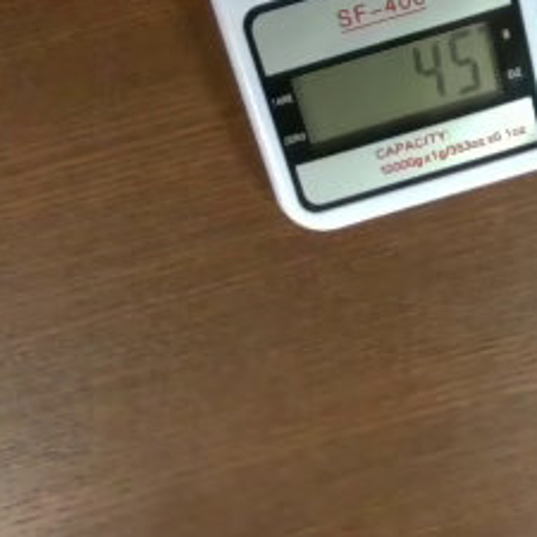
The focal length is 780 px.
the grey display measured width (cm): 1.7
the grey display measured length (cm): 5.1
